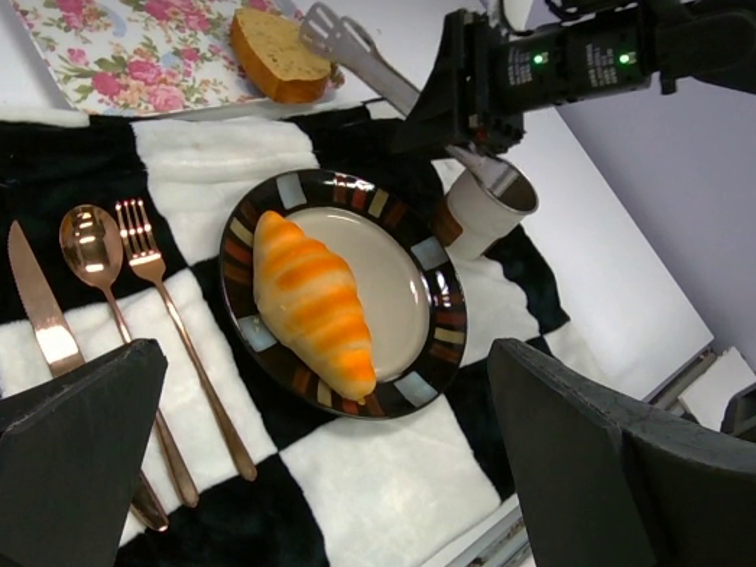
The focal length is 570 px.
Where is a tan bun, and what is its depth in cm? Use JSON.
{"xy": [276, 57], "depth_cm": 53.8}
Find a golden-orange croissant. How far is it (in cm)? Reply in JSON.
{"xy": [310, 298], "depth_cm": 39.2}
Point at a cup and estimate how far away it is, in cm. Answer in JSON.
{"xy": [486, 201], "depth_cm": 50.3}
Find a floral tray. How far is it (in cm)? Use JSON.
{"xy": [125, 13], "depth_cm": 51.2}
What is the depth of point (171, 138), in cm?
44.6
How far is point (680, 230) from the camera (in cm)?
77.7
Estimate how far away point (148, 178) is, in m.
0.428
